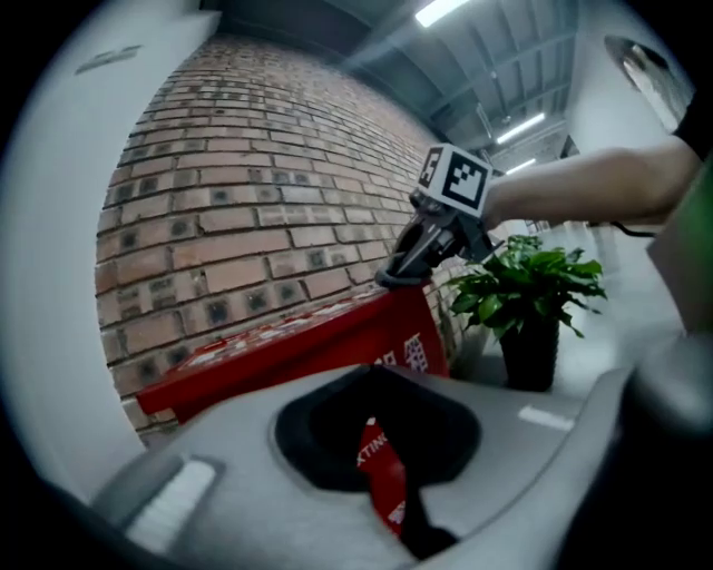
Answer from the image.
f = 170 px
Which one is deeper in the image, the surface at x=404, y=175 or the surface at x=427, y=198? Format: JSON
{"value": "surface at x=404, y=175"}
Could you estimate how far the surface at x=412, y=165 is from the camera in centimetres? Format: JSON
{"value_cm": 92.4}
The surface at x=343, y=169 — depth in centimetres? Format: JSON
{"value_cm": 51.8}
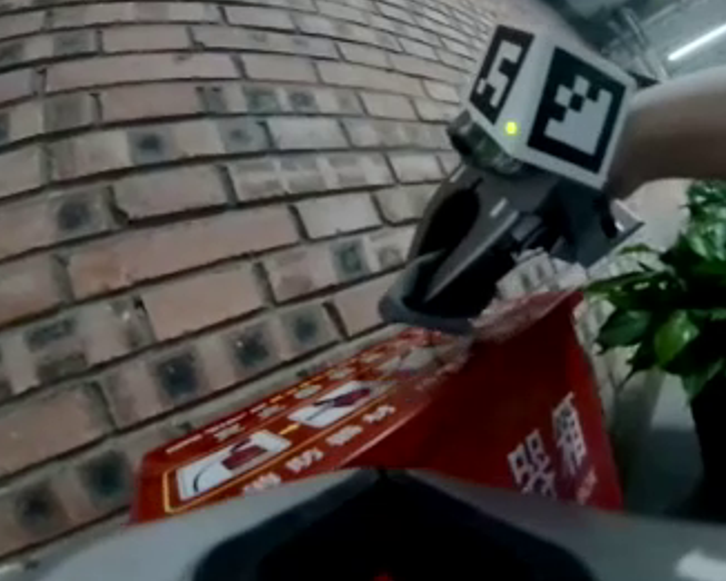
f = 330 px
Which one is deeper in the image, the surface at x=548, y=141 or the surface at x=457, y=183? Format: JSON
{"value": "surface at x=457, y=183"}
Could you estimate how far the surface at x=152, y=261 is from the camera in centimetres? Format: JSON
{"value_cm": 28.7}
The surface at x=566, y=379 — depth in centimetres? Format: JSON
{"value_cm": 24.4}
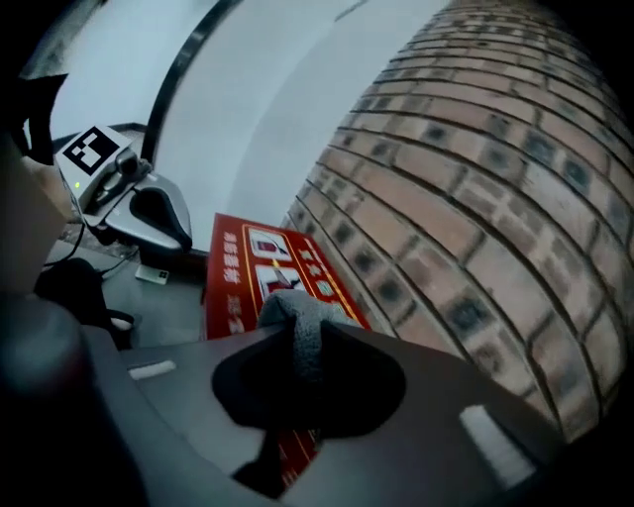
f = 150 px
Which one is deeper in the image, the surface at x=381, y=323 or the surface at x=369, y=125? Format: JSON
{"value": "surface at x=369, y=125"}
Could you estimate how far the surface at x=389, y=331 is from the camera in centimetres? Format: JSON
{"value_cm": 18.6}
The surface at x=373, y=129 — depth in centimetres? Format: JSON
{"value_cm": 26.4}
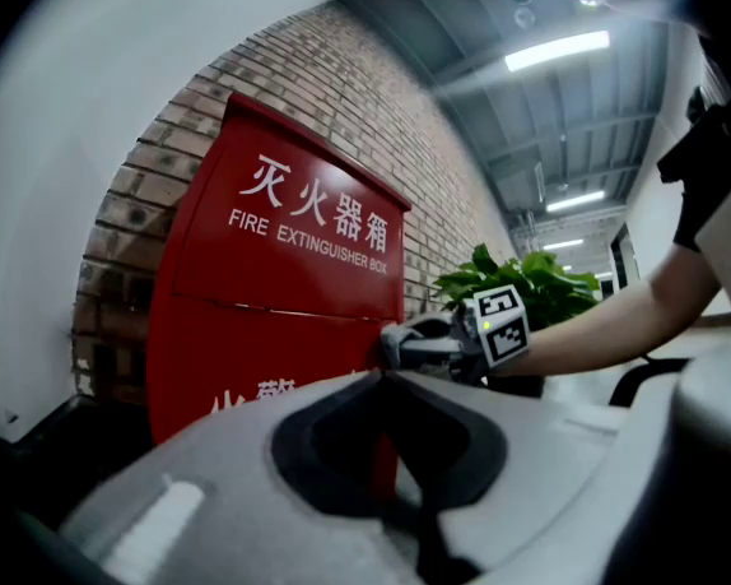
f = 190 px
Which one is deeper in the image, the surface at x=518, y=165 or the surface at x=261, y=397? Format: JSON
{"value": "surface at x=518, y=165"}
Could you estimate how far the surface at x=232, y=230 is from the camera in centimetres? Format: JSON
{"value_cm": 16.5}
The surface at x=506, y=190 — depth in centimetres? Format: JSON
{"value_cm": 244.7}
